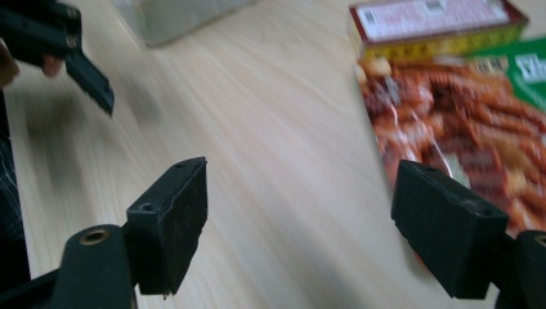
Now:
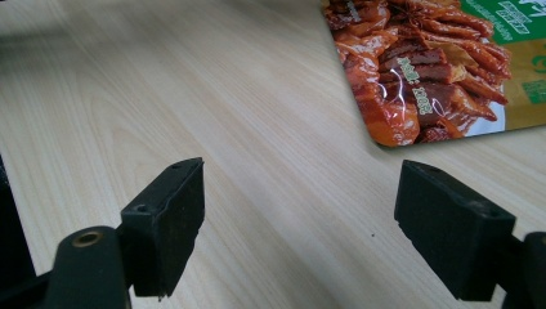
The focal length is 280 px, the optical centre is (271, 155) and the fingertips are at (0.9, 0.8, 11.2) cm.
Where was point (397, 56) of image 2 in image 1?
[442, 150]
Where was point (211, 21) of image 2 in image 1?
[240, 88]
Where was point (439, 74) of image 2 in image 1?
[493, 179]
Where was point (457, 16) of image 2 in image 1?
[510, 105]
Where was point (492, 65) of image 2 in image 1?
out of view
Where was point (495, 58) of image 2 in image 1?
out of view
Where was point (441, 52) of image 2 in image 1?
[494, 153]
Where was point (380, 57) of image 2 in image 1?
[424, 151]
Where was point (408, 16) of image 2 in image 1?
[454, 99]
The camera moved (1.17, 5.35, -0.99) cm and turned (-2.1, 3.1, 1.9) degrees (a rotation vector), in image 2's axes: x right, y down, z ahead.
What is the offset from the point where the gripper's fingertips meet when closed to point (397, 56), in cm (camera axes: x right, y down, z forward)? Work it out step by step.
Same point in image 1: (442, 150)
Lens distortion: small
Corrected for the turn = (442, 150) rotated by (2.1, -3.1, -1.9) degrees = (422, 135)
Parallax in y = 135 - 56 = 79 px
Pixels from centre = 135 - 155 = -20 px
Depth = (focal length × move down - pixels from centre × move ahead) / parallax = (280 × 5.35 - (-20) × (-0.99)) / 79 = (1498 - 19.8) / 79 = 1478.2 / 79 = 18.7 cm
Right of the camera = (x - centre x) × depth / focal length = (397 - 271) × 18.7 / 280 = 8.4 cm
Down from the camera = (y - centre y) × depth / focal length = (56 - 155) × 18.7 / 280 = -6.6 cm
From the fingertips = (right, down, depth) - fingertips = (8.4, -6.6, 18.7) - (0.9, 0.8, 11.2) = (7.5, -7.4, 7.5) cm
Would the fingertips close on that exact spot? no
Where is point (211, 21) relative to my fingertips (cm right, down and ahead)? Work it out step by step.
Same point in image 1: (240, 88)
Lens distortion: small
Corrected for the turn = (240, 88) rotated by (2.1, -3.1, -1.9) degrees = (222, 78)
Parallax in y = 78 - 21 = 57 px
Pixels from centre = 78 - 155 = -77 px
Depth = (focal length × move down - pixels from centre × move ahead) / parallax = (280 × 5.35 - (-77) × (-0.99)) / 57 = (1498 - 76.23) / 57 = 1421.77 / 57 = 24.9 cm
Right of the camera = (x - centre x) × depth / focal length = (211 - 271) × 24.9 / 280 = -5.3 cm
Down from the camera = (y - centre y) × depth / focal length = (21 - 155) × 24.9 / 280 = -11.9 cm
From the fingertips = (right, down, depth) - fingertips = (-5.3, -11.9, 24.9) - (0.9, 0.8, 11.2) = (-6.2, -12.7, 13.7) cm
Would the fingertips close on that exact spot? no
